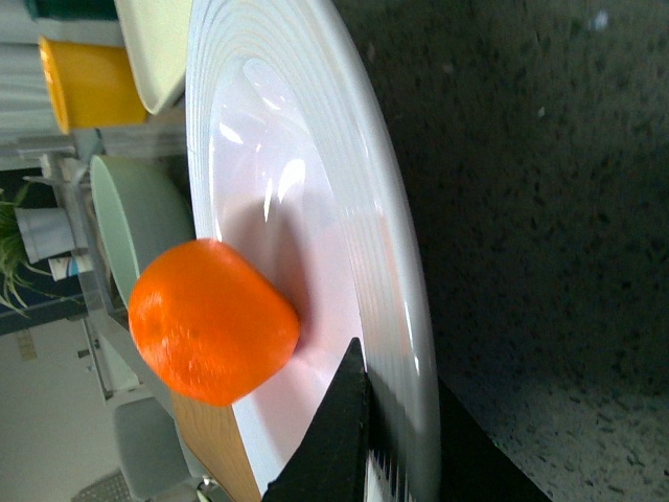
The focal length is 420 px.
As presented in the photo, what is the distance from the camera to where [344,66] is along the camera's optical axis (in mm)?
63

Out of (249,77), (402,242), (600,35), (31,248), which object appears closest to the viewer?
(402,242)

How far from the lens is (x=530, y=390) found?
123 mm

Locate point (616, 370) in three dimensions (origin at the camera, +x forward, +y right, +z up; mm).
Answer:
(102, 69, -28)

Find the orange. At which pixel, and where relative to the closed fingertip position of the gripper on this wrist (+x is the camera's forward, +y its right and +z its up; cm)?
(209, 318), offset (5.0, -5.3, 0.0)

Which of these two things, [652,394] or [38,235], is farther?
[38,235]

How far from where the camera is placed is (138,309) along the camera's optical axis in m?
0.160

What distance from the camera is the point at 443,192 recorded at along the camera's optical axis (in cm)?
13.1

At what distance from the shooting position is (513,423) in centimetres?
13.1

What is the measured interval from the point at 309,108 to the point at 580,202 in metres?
0.068

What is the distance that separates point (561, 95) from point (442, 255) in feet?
0.192

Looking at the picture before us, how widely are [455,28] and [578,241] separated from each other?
0.216 ft

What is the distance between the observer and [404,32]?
12.8 cm

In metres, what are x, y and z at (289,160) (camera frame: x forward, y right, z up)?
(0.163, -0.018, 0.037)

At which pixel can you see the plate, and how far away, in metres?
(344,209), 0.076 metres

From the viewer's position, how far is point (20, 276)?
1367 mm

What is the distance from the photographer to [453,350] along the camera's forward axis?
5.71 inches

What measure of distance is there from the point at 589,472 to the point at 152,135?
396mm
